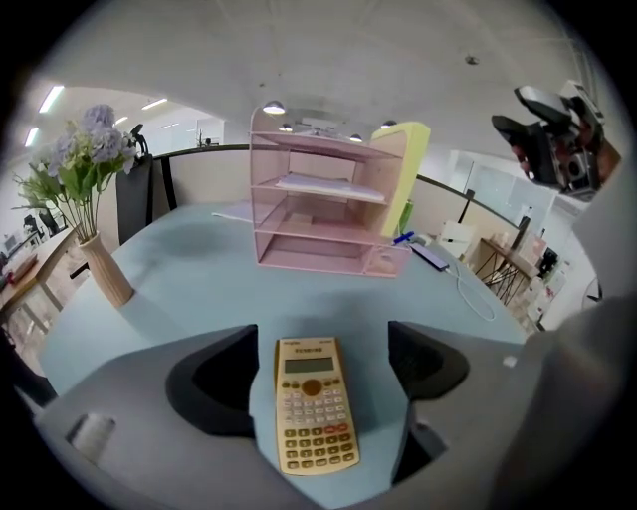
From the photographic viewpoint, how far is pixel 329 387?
125 millimetres

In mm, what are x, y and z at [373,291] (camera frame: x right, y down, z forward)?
(104, 77, 284)

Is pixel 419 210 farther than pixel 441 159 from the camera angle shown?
No

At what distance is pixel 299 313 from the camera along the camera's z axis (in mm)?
222

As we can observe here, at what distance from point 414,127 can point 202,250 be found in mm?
533

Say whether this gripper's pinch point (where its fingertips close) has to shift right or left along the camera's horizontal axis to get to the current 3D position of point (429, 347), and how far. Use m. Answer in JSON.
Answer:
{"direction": "right", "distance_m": 0.037}

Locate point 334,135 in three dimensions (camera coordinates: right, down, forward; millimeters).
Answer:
(27, -231, 253)

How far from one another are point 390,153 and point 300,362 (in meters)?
0.301

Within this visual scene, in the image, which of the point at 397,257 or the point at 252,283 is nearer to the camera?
the point at 252,283

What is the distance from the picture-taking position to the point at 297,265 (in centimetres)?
31.6

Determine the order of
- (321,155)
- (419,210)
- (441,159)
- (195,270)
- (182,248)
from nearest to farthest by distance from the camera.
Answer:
(195,270), (182,248), (321,155), (419,210), (441,159)

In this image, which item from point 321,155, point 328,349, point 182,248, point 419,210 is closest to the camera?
point 328,349

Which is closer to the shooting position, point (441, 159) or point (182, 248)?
point (182, 248)

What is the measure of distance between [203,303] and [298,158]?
2.003 ft

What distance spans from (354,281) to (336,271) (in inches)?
1.71

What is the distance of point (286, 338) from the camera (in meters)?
0.185

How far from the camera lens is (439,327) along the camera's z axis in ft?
0.719

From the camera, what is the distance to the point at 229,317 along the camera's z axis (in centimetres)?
19.3

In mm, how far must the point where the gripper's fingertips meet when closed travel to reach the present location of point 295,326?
116

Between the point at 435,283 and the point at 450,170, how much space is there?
4.942 metres

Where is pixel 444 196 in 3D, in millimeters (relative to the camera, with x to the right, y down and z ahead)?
(774, -352, 756)

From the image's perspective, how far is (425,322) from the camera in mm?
228

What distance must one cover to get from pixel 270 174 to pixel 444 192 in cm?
100.4

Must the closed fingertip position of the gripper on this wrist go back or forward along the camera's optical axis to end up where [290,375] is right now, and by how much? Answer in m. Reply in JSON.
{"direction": "forward", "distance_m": 0.024}

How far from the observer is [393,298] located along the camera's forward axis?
0.896 feet

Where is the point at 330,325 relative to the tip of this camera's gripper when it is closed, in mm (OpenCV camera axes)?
(6, 55, 102)

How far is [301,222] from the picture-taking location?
31.1cm
